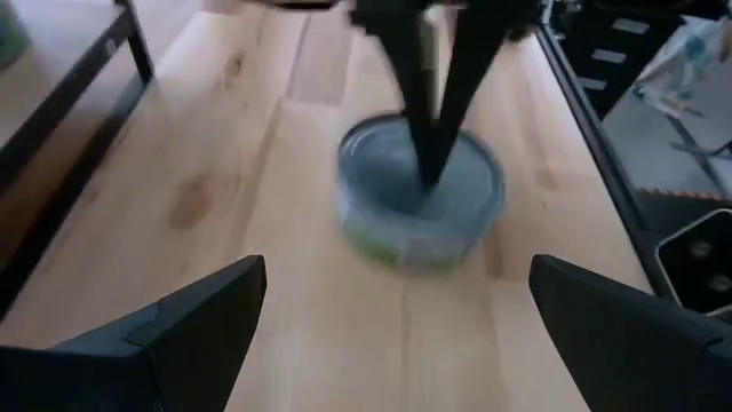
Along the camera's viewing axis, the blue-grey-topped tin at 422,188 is 18.0 centimeters out.
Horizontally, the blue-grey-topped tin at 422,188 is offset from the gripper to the right.
